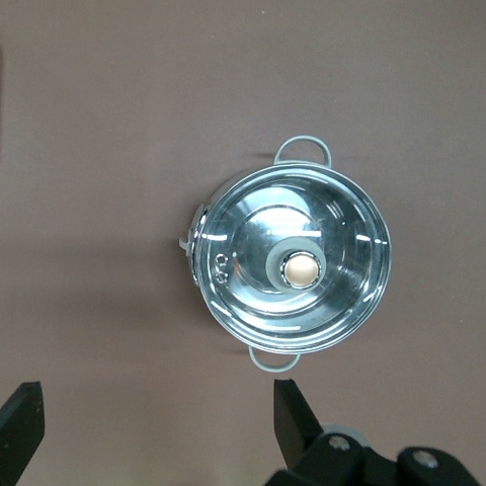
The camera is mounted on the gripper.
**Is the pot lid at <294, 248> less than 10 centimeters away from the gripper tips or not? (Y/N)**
N

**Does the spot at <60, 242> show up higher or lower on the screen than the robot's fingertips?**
higher

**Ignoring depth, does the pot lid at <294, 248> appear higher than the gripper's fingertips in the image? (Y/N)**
Y

